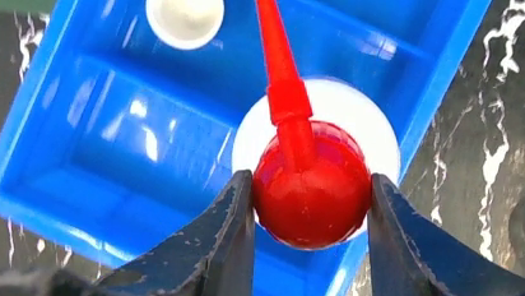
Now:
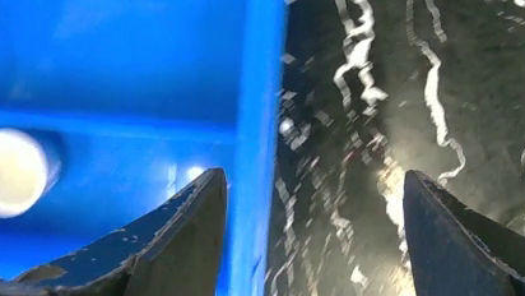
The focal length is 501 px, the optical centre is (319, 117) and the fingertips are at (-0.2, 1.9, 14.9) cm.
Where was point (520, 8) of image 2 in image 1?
out of view
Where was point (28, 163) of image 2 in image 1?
[206, 5]
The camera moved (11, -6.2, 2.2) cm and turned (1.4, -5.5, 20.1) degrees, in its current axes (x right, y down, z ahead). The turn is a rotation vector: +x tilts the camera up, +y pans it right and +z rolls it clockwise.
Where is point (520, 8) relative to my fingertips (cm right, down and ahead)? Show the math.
Match in image 1: out of view, so can't triangulate
Depth by eye ~ 30.1 cm
Right of the camera = (x - centre x) * depth / focal length = (520 - 319) * 30.1 / 501 = 12.1 cm
Down from the camera = (y - centre y) * depth / focal length = (8 - 117) * 30.1 / 501 = -6.5 cm
From the fingertips = (right, down, depth) - fingertips = (12.1, -6.5, 30.1) - (-0.2, 1.9, 14.9) = (12.3, -8.4, 15.2) cm
Between the fingers? no
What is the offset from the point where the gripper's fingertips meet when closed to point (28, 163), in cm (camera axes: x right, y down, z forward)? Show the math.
Match in image 1: (206, 5)
Lens distortion: small
Without the rotation = (206, 5) rotated by (-1.4, 5.5, -20.1) degrees = (227, 56)
Shift in x = 227 - 28 = 199 px
Pixels from centre = 227 - 319 = -92 px
Depth = (focal length * move right - pixels from centre * move ahead) / shift = (501 * 11 - (-92) * 2.2) / 199 = (5511 - (-202.4)) / 199 = 5713.4 / 199 = 28.7 cm
Right of the camera ~ -16.9 cm
Down from the camera ~ 2.7 cm
From the fingertips = (right, down, depth) - fingertips = (-16.9, 2.7, 28.7) - (-0.2, 1.9, 14.9) = (-16.7, 0.8, 13.8) cm
Between the fingers? no
